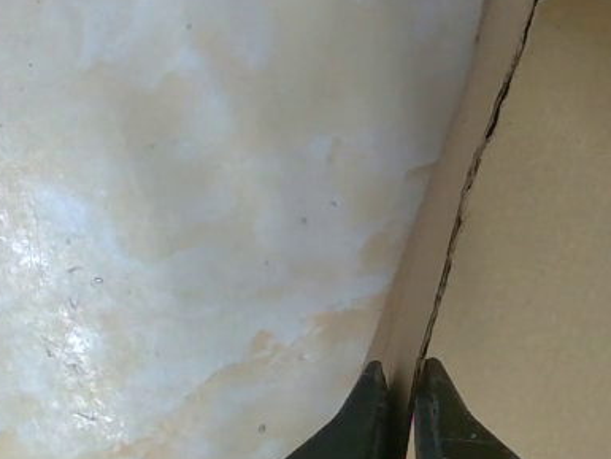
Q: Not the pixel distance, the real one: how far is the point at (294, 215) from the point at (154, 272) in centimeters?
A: 3.7 centimeters
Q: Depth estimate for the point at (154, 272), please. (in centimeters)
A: 17.3 centimeters
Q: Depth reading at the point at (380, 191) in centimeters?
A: 16.8 centimeters
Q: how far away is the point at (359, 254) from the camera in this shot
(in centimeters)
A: 17.2 centimeters
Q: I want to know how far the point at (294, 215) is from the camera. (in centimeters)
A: 17.0 centimeters
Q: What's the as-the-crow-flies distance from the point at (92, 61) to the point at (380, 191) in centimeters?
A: 7.0 centimeters
